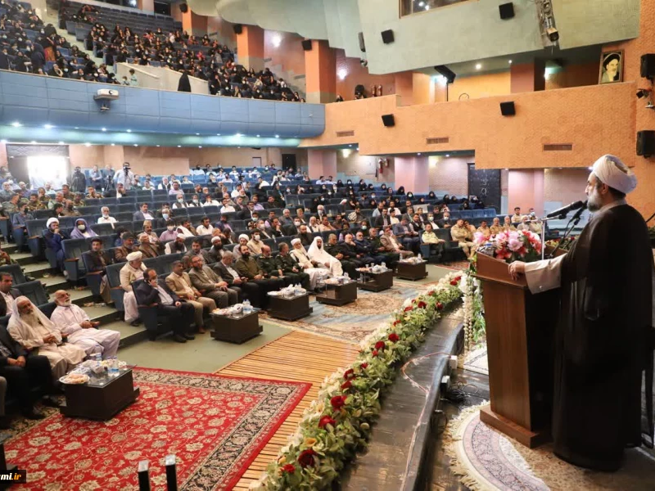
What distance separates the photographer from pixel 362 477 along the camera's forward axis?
2408 mm

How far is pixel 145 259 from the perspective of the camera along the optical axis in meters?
7.47

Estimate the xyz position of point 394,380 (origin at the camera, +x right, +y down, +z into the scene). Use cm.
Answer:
(46, 94, 342)

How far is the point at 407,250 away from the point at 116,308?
22.1ft

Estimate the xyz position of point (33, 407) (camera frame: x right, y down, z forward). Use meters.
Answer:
(-2.63, 1.45, 4.51)

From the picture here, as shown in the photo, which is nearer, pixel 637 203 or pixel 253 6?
pixel 637 203

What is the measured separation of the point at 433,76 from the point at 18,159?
15160mm

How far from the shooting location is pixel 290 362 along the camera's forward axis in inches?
220

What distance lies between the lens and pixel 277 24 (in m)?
21.1

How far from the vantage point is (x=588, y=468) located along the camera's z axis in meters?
2.30

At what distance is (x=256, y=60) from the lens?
23.0 m

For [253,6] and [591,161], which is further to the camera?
[253,6]

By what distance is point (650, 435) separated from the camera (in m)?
2.29

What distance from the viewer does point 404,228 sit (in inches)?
473

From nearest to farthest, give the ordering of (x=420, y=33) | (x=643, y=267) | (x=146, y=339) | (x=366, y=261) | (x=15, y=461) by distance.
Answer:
(x=643, y=267) < (x=15, y=461) < (x=146, y=339) < (x=366, y=261) < (x=420, y=33)

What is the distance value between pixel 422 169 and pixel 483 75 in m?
4.05

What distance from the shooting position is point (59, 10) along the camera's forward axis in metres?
22.3

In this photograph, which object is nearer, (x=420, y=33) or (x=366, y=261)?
(x=366, y=261)

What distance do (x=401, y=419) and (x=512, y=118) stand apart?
13.5m

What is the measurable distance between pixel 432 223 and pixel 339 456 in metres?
11.0

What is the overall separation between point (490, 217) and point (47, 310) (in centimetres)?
1261

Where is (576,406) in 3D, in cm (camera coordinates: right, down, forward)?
(115, 74, 226)

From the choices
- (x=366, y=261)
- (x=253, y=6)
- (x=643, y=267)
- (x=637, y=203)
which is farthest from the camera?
(x=253, y=6)
